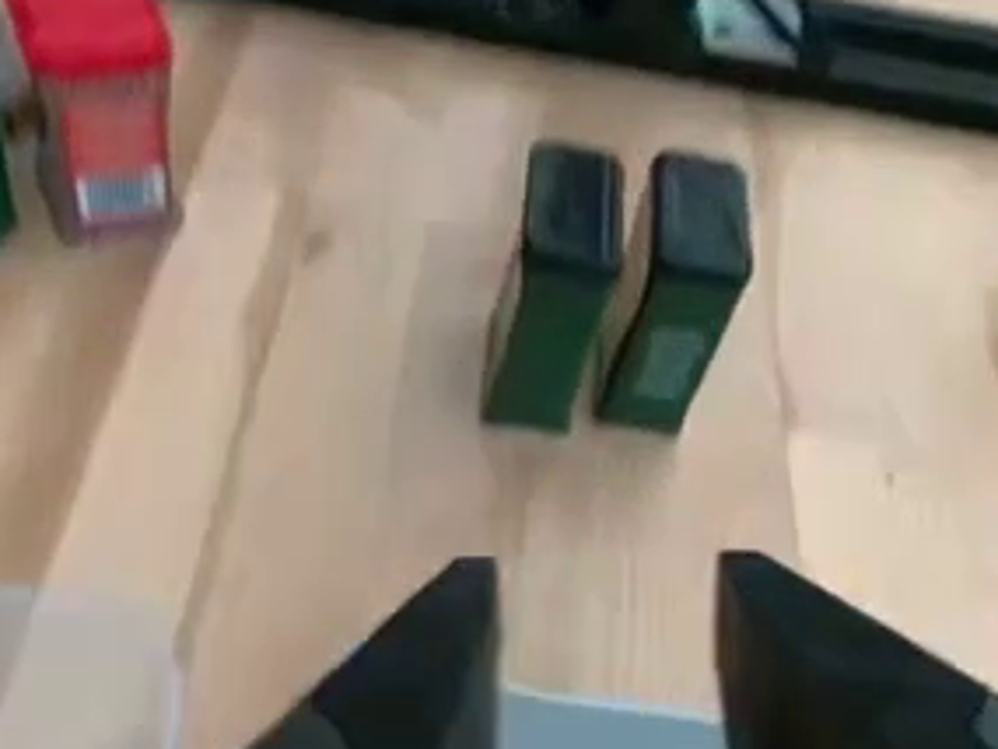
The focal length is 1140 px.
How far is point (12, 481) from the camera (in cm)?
35.1
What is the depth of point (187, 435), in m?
0.372
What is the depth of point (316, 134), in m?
0.481
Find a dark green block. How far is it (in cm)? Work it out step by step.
Pixel: (695, 222)
Edges: (649, 428), (714, 163)
Span in the image = sqrt((714 - 649)**2 + (428 - 163)**2) = 273 px
Actual span ~ 9.2 cm
Depth = focal length * actual span / span in the image = 1140 * 9.2 / 273 = 38.4 cm
